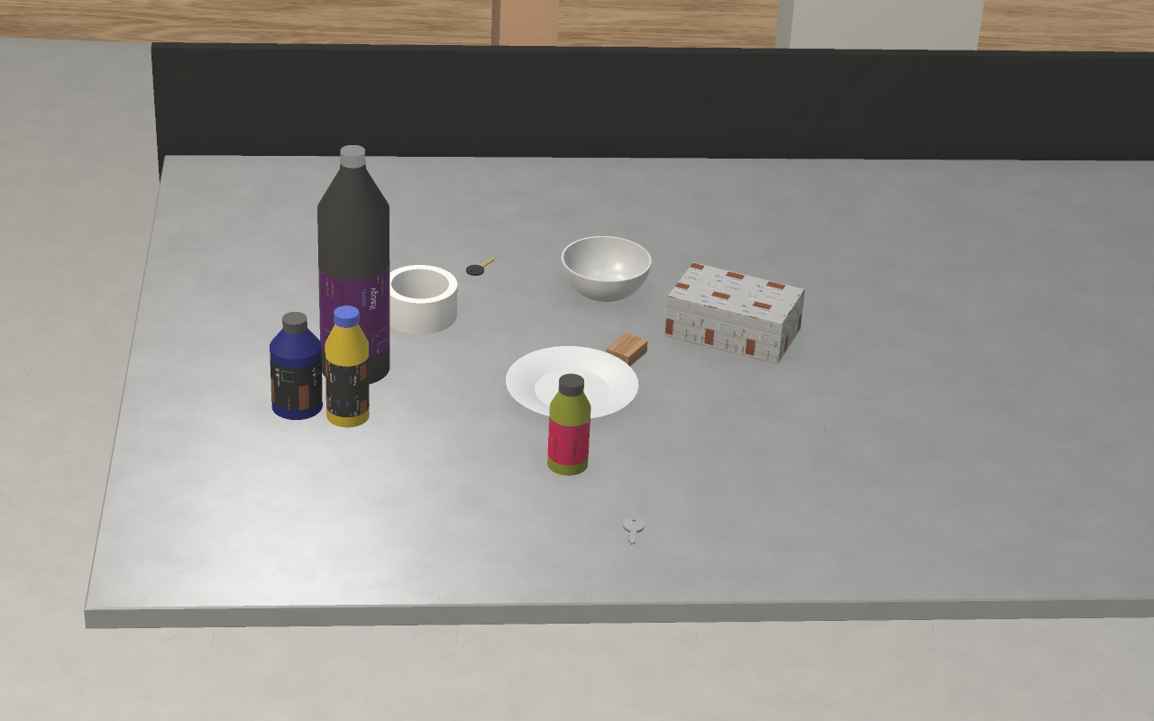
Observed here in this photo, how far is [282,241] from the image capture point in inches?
125.11

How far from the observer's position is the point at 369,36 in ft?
17.969

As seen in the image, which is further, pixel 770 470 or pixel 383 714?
pixel 383 714

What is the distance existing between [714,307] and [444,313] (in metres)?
0.353

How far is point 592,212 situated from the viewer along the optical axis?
328.4 centimetres

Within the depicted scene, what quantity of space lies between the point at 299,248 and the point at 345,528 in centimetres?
64.7

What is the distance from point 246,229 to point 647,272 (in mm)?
580

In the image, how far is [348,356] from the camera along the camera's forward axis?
108.14 inches

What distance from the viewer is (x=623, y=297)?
305.9 cm

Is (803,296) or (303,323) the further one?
(803,296)

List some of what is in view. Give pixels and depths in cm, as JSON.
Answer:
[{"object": "block", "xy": [628, 348], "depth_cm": 294.9}]

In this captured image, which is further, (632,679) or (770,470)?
(632,679)

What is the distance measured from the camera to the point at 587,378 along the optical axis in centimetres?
291.1

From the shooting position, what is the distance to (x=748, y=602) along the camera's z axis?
2551mm

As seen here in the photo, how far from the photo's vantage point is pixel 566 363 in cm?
293.1

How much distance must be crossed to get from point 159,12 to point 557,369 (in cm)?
282.6

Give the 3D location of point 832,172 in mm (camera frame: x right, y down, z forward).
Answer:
(383, -281, 3418)

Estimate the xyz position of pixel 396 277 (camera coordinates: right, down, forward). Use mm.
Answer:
(-239, -110, 3021)
